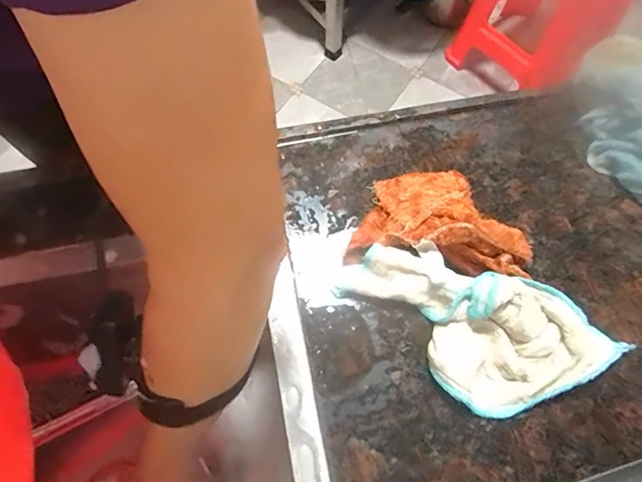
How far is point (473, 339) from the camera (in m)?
0.32
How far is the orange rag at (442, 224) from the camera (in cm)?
37.3
